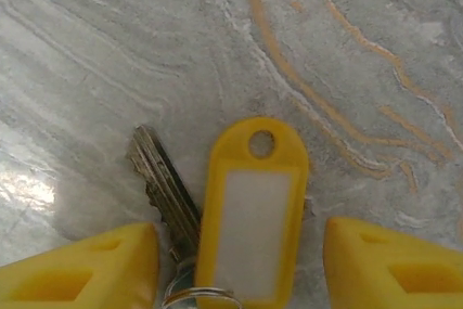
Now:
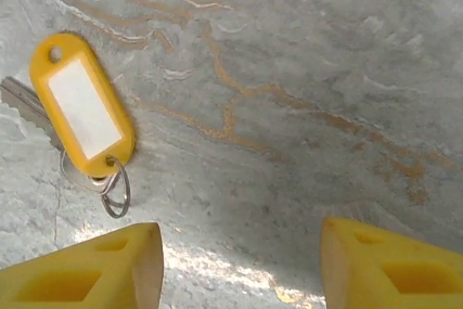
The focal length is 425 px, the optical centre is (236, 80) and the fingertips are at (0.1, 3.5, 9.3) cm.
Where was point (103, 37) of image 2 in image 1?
[331, 149]
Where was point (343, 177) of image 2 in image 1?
out of view
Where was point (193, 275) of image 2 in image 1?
out of view
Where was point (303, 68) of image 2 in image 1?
out of view
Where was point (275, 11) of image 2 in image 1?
out of view
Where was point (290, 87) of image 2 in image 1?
out of view
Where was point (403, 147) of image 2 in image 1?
out of view
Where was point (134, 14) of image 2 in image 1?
[384, 133]
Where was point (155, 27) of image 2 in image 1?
[405, 158]
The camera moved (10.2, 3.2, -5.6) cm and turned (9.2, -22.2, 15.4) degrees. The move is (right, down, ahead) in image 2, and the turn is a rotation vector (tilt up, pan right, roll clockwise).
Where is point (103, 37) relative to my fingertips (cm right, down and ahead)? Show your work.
Match in image 1: (331, 149)
Lens distortion: small
With the camera's turn undone = (331, 149) rotated by (-9.2, 22.2, -15.4) degrees = (569, 182)
Parallax in x = 569 − 103 = 466 px
Pixels from centre = 569 − 236 = 333 px
Depth = (focal length × move right − pixels from centre × move ahead) / parallax = (425 × 10.2 − 333 × (-5.6)) / 466 = (4335 − (-1864.8)) / 466 = 6199.8 / 466 = 13.3 cm
Right of the camera = (x − centre x) × depth / focal length = (103 − 236) × 13.3 / 425 = -4.2 cm
Down from the camera = (y − centre y) × depth / focal length = (37 − 80) × 13.3 / 425 = -1.3 cm
From the fingertips = (right, down, depth) − fingertips = (-4.2, -1.3, 13.3) − (0.1, 3.5, 9.3) = (-4.3, -4.8, 4.0) cm
If I closed now, would that point be between the fingertips? no
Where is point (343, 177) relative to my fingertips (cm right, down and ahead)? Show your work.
Match in image 1: out of view, so can't triangulate
Depth ≈ 11.4 cm
Right of the camera = (x − centre x) × depth / focal length = (343 − 236) × 11.4 / 425 = 2.9 cm
Down from the camera = (y − centre y) × depth / focal length = (177 − 80) × 11.4 / 425 = 2.6 cm
From the fingertips = (right, down, depth) − fingertips = (2.9, 2.6, 11.4) − (0.1, 3.5, 9.3) = (2.8, -0.9, 2.1) cm
If I closed now, would that point be between the fingertips? no
